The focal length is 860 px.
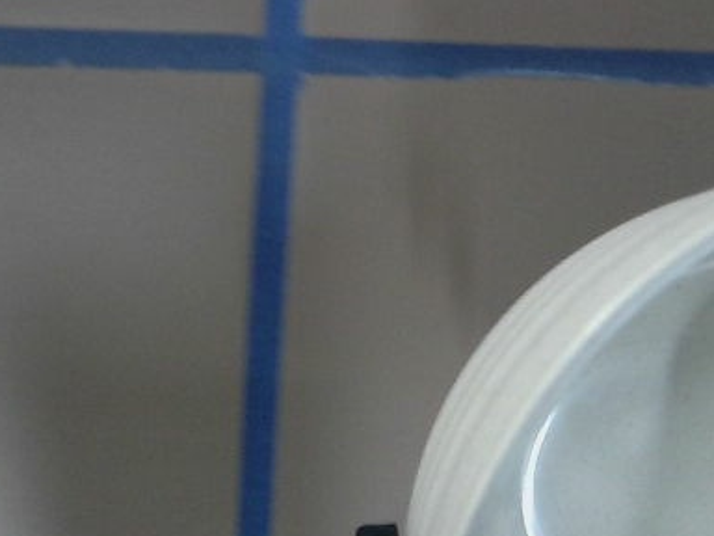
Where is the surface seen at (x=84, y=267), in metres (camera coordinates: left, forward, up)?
(0.074, 0.234, 0.000)

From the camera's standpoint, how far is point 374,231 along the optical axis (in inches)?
9.63

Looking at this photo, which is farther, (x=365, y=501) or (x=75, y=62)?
(x=365, y=501)

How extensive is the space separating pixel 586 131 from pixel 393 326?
0.079 meters

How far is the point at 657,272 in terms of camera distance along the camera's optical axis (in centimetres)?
12.7

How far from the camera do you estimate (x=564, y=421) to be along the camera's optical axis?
0.633ft

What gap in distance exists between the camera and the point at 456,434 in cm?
14.4

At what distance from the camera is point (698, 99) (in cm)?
25.2

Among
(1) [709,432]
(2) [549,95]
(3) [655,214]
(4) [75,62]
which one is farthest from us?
(2) [549,95]

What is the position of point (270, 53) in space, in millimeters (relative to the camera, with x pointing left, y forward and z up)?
(23, 231, 58)

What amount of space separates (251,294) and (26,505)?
8.8 cm

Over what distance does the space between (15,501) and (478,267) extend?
0.148 meters

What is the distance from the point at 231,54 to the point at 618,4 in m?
0.109

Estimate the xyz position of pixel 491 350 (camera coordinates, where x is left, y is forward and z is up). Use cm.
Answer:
(-2.3, 15.0, -1.4)

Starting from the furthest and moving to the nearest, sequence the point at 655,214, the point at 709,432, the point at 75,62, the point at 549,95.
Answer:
the point at 549,95, the point at 75,62, the point at 709,432, the point at 655,214

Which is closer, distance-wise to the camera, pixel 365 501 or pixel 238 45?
pixel 238 45

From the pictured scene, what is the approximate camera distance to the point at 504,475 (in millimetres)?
130

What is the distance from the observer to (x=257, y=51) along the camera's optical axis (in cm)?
23.1

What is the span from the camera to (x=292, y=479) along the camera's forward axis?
0.835ft

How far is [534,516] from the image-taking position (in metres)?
0.194

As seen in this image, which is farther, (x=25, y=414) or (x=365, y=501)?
(x=365, y=501)

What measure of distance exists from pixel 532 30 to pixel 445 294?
7.8 centimetres

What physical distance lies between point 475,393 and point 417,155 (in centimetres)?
11.2
